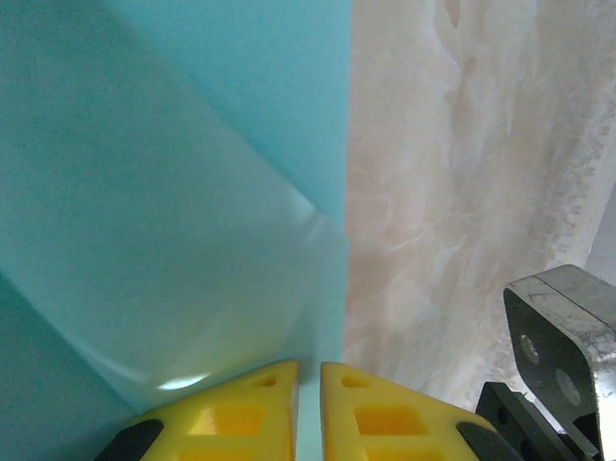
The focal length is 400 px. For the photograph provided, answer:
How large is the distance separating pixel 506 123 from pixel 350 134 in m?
0.099

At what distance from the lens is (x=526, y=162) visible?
0.619 ft

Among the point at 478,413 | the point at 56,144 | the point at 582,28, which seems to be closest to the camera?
the point at 56,144

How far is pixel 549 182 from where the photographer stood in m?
0.236

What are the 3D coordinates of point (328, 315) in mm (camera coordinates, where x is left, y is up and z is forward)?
(-5, -22, 100)

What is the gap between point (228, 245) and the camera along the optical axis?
7.0 centimetres

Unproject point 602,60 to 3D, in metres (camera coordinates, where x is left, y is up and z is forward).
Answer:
(-0.183, 0.106, 0.247)

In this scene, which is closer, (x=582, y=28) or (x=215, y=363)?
(x=215, y=363)

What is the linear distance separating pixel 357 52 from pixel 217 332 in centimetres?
6.2

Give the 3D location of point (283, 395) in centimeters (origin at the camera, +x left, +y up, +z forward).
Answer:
(0.4, -3.0, 7.2)

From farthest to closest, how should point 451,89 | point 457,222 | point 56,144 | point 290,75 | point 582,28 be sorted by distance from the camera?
point 582,28, point 457,222, point 451,89, point 290,75, point 56,144

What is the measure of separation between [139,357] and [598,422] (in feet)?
0.362

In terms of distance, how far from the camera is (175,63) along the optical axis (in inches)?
2.13

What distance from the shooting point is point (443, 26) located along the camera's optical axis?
101mm

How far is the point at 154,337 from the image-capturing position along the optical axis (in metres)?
0.064

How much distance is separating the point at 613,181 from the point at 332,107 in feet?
1.793

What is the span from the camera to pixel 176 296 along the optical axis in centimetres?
6.5

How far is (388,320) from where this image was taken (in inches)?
4.99

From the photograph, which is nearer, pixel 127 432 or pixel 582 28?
pixel 127 432

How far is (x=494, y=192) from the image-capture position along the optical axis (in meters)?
0.168

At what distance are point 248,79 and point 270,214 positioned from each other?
2.4cm

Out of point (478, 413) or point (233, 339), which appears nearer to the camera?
point (233, 339)
